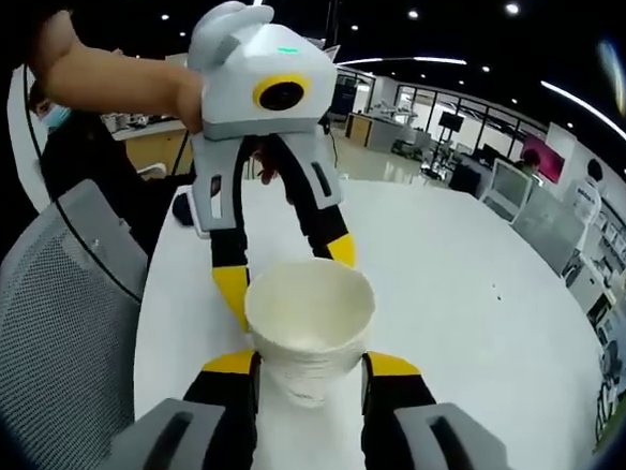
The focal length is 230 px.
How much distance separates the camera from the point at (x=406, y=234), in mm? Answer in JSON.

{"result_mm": 463}

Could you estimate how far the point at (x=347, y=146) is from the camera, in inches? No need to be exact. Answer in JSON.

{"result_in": 180}

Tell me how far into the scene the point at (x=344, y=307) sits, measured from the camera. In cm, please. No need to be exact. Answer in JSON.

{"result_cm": 14}

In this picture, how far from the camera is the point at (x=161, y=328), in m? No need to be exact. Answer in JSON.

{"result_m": 0.20}

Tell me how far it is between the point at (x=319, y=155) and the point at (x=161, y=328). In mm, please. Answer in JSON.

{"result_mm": 250}

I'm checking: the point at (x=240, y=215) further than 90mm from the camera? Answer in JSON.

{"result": true}

